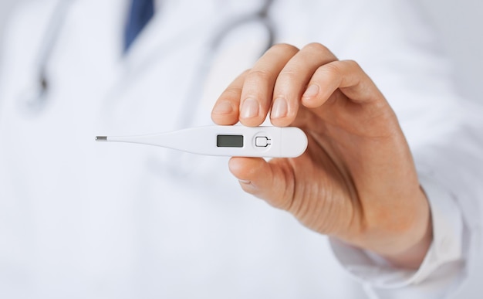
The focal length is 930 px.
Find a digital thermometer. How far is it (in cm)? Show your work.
Position in the image: (227, 141)
Edges: (96, 138), (305, 143)
Apparent size = sqrt((305 - 96)^2 + (143 - 138)^2) = 209 px
Physical size: about 12.4 cm
Depth = focal length * physical size / apparent size = 930 * 12.4 / 209 = 55.2 cm
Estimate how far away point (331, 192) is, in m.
0.626
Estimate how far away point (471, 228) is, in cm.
71.5
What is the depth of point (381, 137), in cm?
59.9
